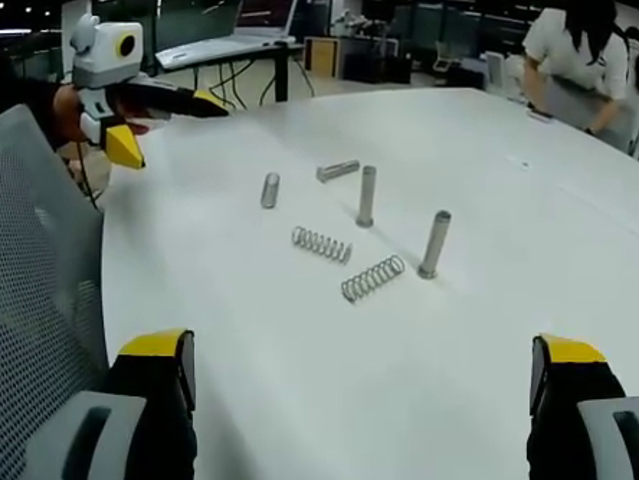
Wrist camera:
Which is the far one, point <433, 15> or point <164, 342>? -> point <433, 15>
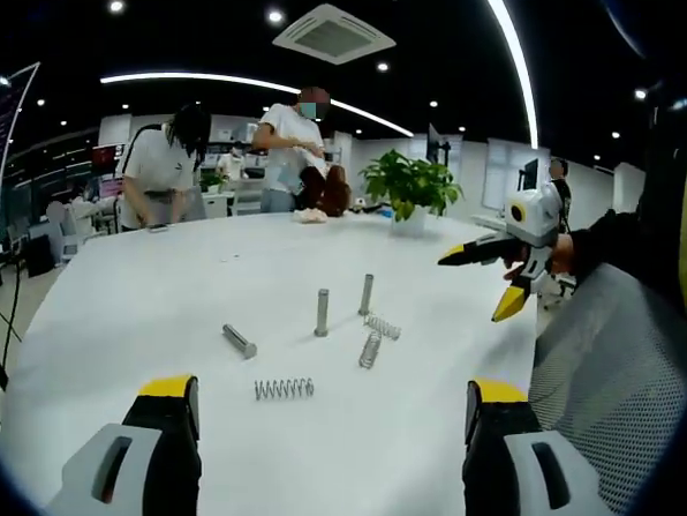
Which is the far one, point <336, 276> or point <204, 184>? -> point <204, 184>
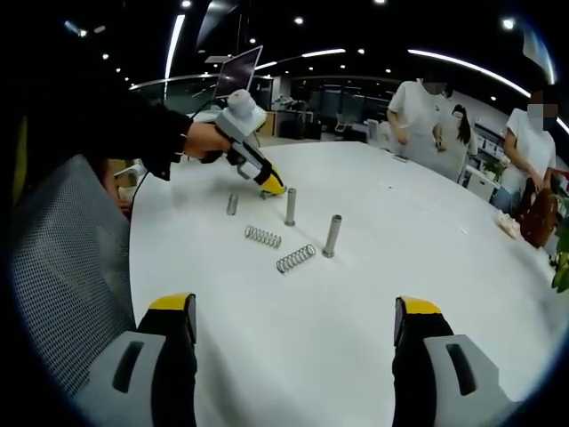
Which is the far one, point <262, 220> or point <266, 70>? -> point <266, 70>
